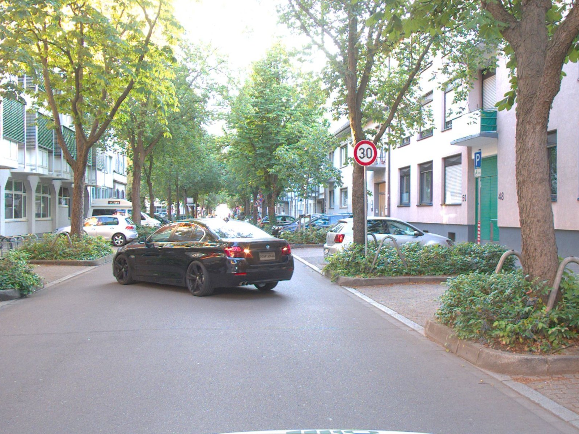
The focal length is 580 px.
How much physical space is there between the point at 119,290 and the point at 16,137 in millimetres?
17576

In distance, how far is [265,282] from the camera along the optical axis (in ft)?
36.5

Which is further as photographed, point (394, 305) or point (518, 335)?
point (394, 305)

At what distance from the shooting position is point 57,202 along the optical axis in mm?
37619

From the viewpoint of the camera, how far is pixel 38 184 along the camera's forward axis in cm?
3458

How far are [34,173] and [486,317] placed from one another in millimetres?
27982

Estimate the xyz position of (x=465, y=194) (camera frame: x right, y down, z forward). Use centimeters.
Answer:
(684, -82, 2255)

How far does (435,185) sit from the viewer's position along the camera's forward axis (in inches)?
1015

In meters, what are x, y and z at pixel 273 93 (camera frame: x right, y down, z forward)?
(-1.07, -7.67, 37.99)

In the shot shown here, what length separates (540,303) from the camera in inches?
250

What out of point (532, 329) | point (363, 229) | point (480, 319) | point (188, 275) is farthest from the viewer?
point (363, 229)

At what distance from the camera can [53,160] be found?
112 feet

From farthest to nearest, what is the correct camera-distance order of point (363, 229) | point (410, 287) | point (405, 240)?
point (405, 240), point (363, 229), point (410, 287)

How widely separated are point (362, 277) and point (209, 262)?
3917 mm

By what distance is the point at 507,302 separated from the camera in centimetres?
653

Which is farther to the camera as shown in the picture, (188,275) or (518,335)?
(188,275)

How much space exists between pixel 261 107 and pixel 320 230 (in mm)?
12520

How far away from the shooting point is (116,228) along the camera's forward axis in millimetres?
29503

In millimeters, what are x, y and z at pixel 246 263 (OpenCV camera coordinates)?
(-782, 814, 10697)

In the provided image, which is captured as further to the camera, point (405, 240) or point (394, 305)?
point (405, 240)

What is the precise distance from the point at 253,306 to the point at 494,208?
13569 mm

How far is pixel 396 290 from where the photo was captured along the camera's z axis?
11987 millimetres

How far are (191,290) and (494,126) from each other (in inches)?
513
